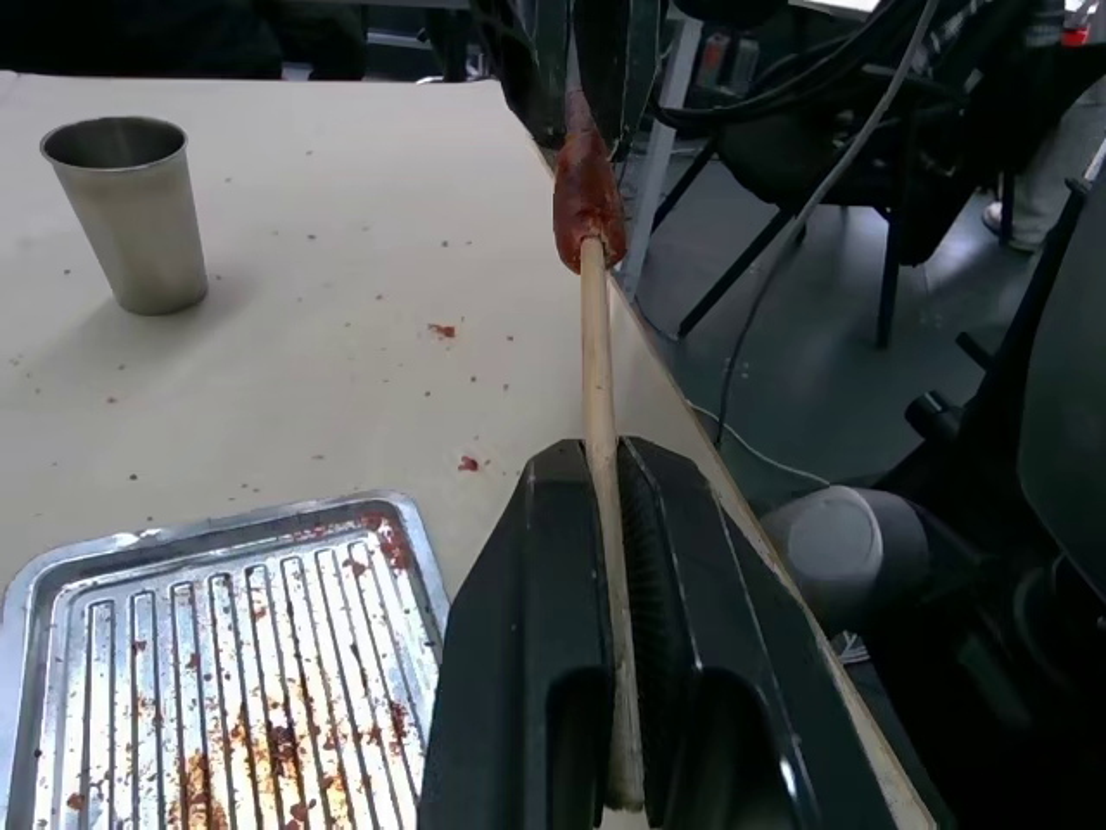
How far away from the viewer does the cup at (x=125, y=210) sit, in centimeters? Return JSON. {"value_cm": 31.5}
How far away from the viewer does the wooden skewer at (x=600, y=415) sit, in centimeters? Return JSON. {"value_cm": 9.9}
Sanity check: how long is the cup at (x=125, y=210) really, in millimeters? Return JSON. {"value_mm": 97}
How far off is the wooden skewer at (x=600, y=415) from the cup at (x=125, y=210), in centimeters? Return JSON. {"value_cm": 31.2}
